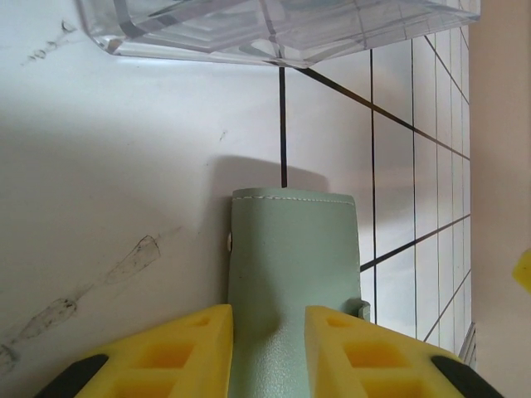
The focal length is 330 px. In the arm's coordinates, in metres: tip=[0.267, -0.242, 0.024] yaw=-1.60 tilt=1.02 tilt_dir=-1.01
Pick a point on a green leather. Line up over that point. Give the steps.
Green leather: pixel (295, 253)
Going straight down, the gripper lands at: (267, 320)
Offset right in the image ~ 0.011 m
Offset up in the image ~ 0.018 m
Image right, in the arm's axes = (cos(yaw), sin(yaw)) = (cos(-1.60), sin(-1.60)) = (-0.029, -1.000)
Image up, in the arm's axes = (-sin(yaw), cos(yaw)) = (1.000, -0.029)
Move = offset right * image right + offset up * image up = 0.011 * (-0.029, -1.000) + 0.018 * (1.000, -0.029) = (0.018, -0.012) m
New position = tip + move = (0.267, -0.242) + (0.018, -0.012) = (0.285, -0.254) m
Distance to move = sqrt(0.018**2 + (-0.012)**2) = 0.022 m
Lined up already (within 0.02 m)? 0.022 >= 0.02, so no
